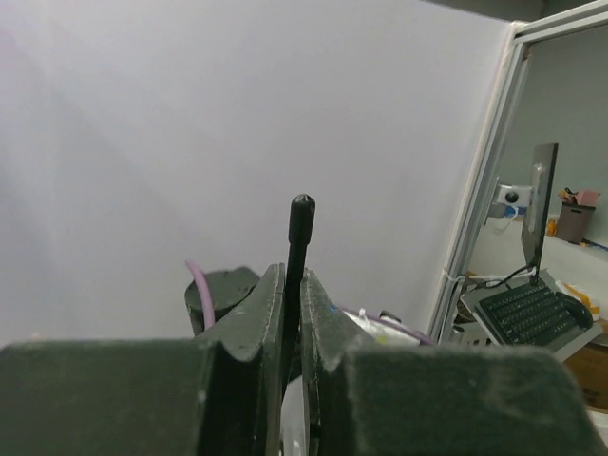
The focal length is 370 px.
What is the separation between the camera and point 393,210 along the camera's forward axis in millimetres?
761

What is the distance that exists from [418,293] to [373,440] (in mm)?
843

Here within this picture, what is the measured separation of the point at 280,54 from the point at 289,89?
0.196 feet

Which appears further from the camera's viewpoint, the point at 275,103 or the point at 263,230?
the point at 263,230

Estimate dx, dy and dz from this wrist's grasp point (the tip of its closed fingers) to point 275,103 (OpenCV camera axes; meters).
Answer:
(-0.037, -0.249, 0.520)

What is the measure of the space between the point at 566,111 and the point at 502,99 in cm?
320.4

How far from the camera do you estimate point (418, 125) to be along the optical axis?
2.358ft

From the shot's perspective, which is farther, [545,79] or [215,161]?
[545,79]

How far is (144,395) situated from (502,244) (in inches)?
143.20

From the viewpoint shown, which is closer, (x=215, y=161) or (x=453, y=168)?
(x=215, y=161)

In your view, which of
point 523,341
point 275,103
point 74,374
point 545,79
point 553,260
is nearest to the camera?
point 74,374

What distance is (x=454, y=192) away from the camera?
0.77 meters

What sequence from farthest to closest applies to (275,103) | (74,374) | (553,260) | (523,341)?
(553,260)
(523,341)
(275,103)
(74,374)

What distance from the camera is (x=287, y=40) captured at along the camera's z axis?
0.64 m

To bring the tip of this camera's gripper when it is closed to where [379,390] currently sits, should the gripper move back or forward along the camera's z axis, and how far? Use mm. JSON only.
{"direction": "back", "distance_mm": 114}

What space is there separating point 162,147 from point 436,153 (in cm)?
52.4

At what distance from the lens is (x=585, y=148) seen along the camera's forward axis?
2.94m

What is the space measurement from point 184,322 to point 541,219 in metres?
0.69

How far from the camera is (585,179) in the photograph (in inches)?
113.69

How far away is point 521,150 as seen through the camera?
3547 millimetres

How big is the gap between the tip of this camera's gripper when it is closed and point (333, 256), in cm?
63.1

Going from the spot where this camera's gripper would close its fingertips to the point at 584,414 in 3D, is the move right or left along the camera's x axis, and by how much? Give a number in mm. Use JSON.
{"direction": "right", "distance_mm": 25}

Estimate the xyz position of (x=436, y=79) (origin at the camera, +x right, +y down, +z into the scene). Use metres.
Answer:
(0.265, -0.288, 0.699)

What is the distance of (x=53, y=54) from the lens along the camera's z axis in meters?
0.61

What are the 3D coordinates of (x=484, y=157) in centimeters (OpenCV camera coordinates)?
(37.2, -14.7, 73.5)

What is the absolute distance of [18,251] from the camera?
0.71 m

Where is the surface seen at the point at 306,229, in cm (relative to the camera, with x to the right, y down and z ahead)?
(0.3, -0.1, 12.2)
